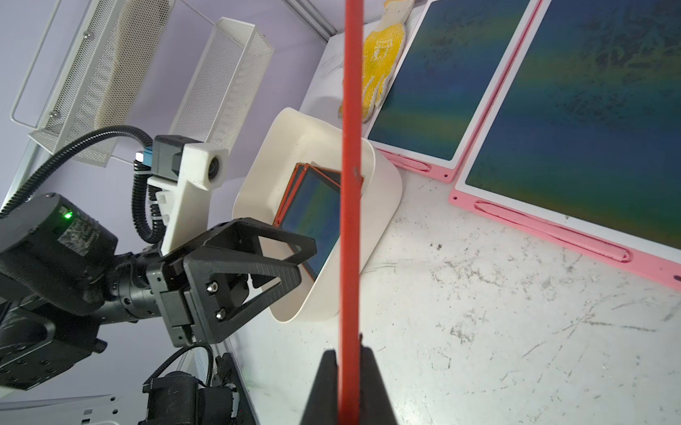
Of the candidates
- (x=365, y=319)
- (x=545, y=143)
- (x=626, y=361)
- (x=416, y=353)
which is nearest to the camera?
(x=626, y=361)

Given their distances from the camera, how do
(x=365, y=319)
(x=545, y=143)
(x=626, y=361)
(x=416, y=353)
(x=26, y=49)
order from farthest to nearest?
(x=26, y=49) > (x=365, y=319) > (x=416, y=353) > (x=545, y=143) > (x=626, y=361)

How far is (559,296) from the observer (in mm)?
223

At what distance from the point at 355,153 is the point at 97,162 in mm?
551

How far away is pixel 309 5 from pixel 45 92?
558 millimetres

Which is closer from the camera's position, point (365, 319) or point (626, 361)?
point (626, 361)

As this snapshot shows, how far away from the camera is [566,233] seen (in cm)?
23.0

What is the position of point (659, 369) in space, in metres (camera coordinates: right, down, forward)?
(0.210, 0.097, 0.176)

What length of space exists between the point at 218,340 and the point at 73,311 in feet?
0.405

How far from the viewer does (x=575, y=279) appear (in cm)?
21.9

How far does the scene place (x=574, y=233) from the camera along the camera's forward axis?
0.226 m

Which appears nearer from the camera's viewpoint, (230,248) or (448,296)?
(230,248)

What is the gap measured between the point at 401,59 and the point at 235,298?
0.430 m

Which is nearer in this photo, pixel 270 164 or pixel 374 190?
pixel 374 190

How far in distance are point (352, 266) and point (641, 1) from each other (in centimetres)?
36.9

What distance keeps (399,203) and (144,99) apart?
1.773ft

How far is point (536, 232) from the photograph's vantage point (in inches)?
9.66

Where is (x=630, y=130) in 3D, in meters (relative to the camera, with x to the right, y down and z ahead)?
(0.238, -0.063, 0.218)

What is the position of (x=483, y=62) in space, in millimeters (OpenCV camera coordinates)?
(181, -176, 338)

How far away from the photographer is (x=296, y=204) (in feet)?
1.798

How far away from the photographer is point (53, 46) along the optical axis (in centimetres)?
46.4

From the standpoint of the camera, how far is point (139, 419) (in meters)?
0.401

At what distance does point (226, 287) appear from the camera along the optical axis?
0.224m
